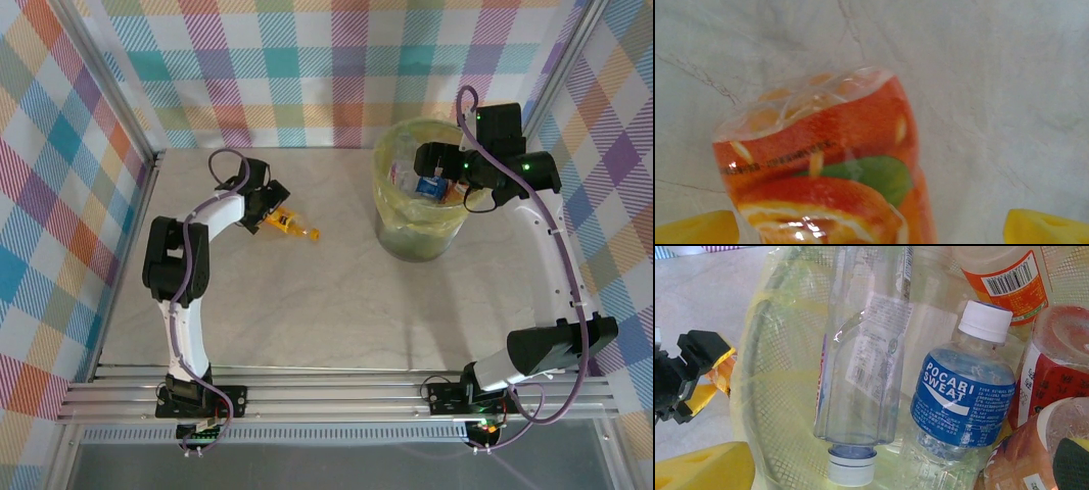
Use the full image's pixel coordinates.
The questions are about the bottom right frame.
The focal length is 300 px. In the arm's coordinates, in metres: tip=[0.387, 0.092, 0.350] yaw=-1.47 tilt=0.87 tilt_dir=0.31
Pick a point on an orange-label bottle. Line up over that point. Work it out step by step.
Orange-label bottle: at (1002, 255)
Spot straight below the gripper: (946, 461)
Gap right in the picture: about 0.050 m
Gap up in the picture: about 0.129 m
Picture right, in the arm's axes = (cos(yaw), sin(yaw)) = (cos(-1.47), sin(-1.47)) = (0.101, -0.995)
Picture up, in the arm's axes = (-sin(yaw), cos(yaw)) = (0.995, 0.101)
Move = gap right * picture right + gap up * picture up = 0.050 * (0.101, -0.995) + 0.129 * (0.995, 0.101) = (0.133, -0.037) m
New position = tip + move = (0.387, 0.092) + (0.133, -0.037) = (0.520, 0.055) m
Distance to move = sqrt(0.133^2 + (-0.037)^2) = 0.138 m
Lined up to begin with (within 0.02 m)? 0.138 >= 0.02, so no
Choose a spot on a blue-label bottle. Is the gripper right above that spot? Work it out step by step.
Blue-label bottle: at (961, 398)
Spot straight below the gripper: (946, 461)
Gap right in the picture: about 0.014 m
Gap up in the picture: about 0.036 m
Picture right, in the arm's axes = (cos(yaw), sin(yaw)) = (cos(-1.47), sin(-1.47)) = (0.101, -0.995)
Picture up, in the arm's axes = (-sin(yaw), cos(yaw)) = (0.995, 0.101)
Move = gap right * picture right + gap up * picture up = 0.014 * (0.101, -0.995) + 0.036 * (0.995, 0.101) = (0.037, -0.010) m
New position = tip + move = (0.387, 0.092) + (0.037, -0.010) = (0.424, 0.082) m
Distance to move = sqrt(0.037^2 + (-0.010)^2) = 0.038 m
Lined up (within 0.02 m)? 0.038 >= 0.02, so no
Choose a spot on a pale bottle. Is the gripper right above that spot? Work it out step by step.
Pale bottle: at (1034, 461)
Spot straight below the gripper: (946, 461)
Gap right in the picture: about 0.045 m
Gap up in the picture: about -0.002 m
Picture right, in the arm's axes = (cos(yaw), sin(yaw)) = (cos(-1.47), sin(-1.47)) = (0.101, -0.995)
Picture up, in the arm's axes = (-sin(yaw), cos(yaw)) = (0.995, 0.101)
Move = gap right * picture right + gap up * picture up = 0.045 * (0.101, -0.995) + (-0.002) * (0.995, 0.101) = (0.003, -0.045) m
New position = tip + move = (0.387, 0.092) + (0.003, -0.045) = (0.390, 0.047) m
Distance to move = sqrt(0.003^2 + (-0.045)^2) = 0.045 m
Lined up (within 0.02 m)? 0.045 >= 0.02, so no
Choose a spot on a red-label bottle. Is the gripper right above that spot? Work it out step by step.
Red-label bottle: at (1084, 356)
Spot straight below the gripper: (946, 461)
Gap right in the picture: about 0.084 m
Gap up in the picture: about 0.053 m
Picture right, in the arm's axes = (cos(yaw), sin(yaw)) = (cos(-1.47), sin(-1.47)) = (0.101, -0.995)
Picture up, in the arm's axes = (-sin(yaw), cos(yaw)) = (0.995, 0.101)
Move = gap right * picture right + gap up * picture up = 0.084 * (0.101, -0.995) + 0.053 * (0.995, 0.101) = (0.061, -0.078) m
New position = tip + move = (0.387, 0.092) + (0.061, -0.078) = (0.448, 0.014) m
Distance to move = sqrt(0.061^2 + (-0.078)^2) = 0.099 m
Lined up (within 0.02 m)? 0.099 >= 0.02, so no
